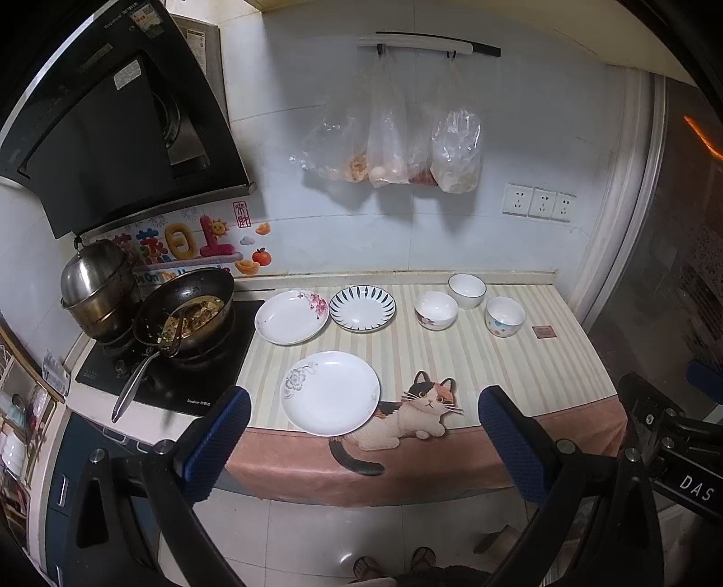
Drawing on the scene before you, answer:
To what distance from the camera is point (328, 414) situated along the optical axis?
533mm

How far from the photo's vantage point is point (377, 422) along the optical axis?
0.517 m

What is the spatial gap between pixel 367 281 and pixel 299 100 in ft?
1.785

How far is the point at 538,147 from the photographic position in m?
0.536

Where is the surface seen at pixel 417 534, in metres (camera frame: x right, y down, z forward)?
(0.231, 0.960, 0.852)

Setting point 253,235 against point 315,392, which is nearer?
point 315,392

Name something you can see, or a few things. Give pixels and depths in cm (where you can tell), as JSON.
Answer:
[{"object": "grey flower", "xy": [331, 392], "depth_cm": 57.4}, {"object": "blue-striped plate", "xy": [362, 308], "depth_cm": 77.1}, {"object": "black cooktop", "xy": [172, 375], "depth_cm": 58.6}, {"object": "steel pot", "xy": [97, 287]}, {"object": "pink-flowered plate", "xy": [292, 317], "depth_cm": 75.4}]

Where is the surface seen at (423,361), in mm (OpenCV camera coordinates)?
(142, 131, 628)

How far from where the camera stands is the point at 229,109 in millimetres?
490

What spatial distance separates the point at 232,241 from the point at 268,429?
1.797 feet

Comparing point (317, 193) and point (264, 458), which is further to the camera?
point (317, 193)

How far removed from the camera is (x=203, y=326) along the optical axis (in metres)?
0.534

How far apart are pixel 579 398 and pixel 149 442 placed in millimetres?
1038

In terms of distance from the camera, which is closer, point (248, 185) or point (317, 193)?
point (248, 185)

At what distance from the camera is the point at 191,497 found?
5.8 cm

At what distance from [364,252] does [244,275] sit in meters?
0.397

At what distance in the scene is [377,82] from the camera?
1.428ft

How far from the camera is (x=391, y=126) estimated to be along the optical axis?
47.3cm
